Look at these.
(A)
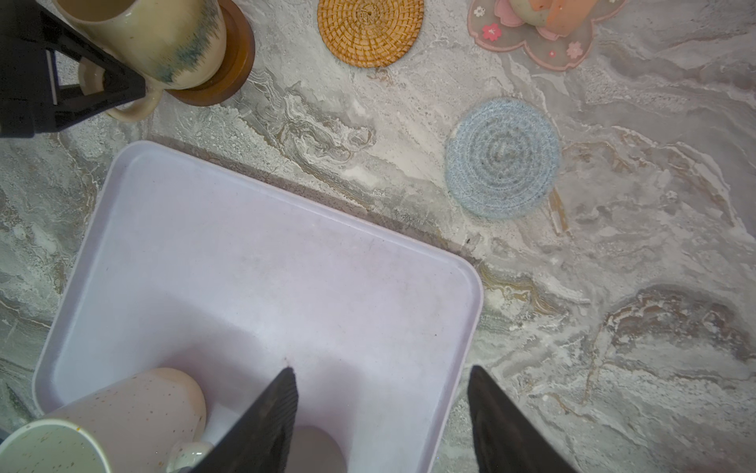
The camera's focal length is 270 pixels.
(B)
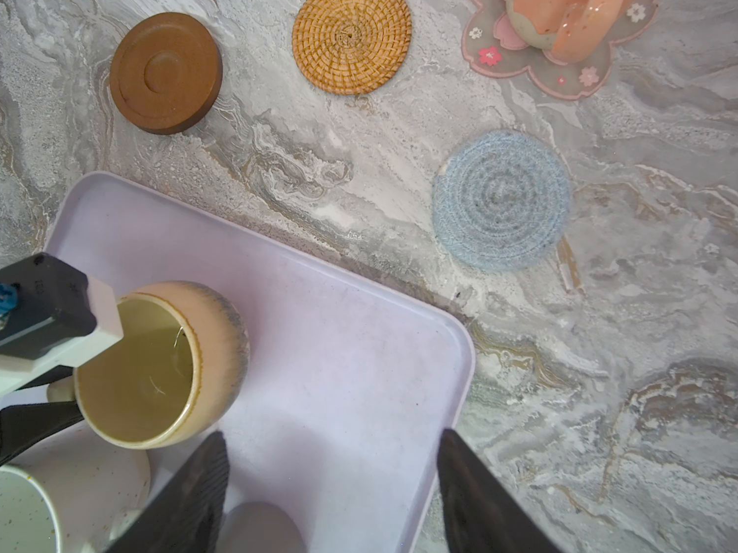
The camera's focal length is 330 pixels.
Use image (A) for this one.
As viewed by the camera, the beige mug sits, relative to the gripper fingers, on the left.
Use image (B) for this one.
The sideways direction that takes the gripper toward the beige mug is right.
